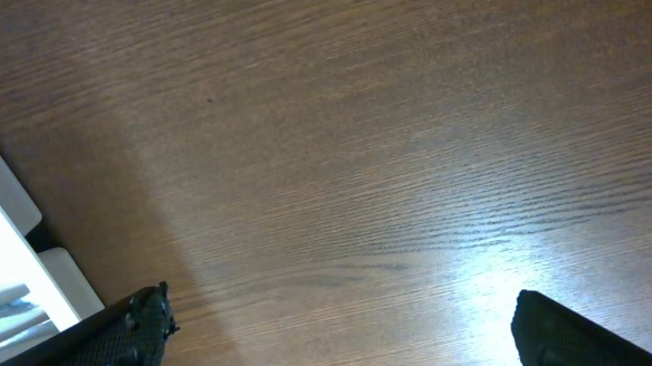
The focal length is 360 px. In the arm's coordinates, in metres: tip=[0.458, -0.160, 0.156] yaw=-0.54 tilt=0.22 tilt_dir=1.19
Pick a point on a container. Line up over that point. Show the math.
Container: pixel (11, 258)
Where the gripper would land: (348, 176)
Offset right in the picture ≈ -0.203 m
Offset up in the picture ≈ -0.041 m
Picture right, in the arm's axes = (cos(yaw), sin(yaw)) = (cos(-0.54), sin(-0.54)) = (0.858, -0.514)
Picture up, in the arm's axes = (-sin(yaw), cos(yaw)) = (0.514, 0.858)
Move = offset right × picture right + offset up × picture up = -0.203 × (0.858, -0.514) + (-0.041) × (0.514, 0.858) = (-0.195, 0.069) m
New position = tip + move = (0.458, -0.160) + (-0.195, 0.069) = (0.263, -0.091) m
Length of the move = √((-0.195)² + 0.069²) = 0.207 m
Lined up before the move (within 0.02 m)? 0.207 ≥ 0.02, so no
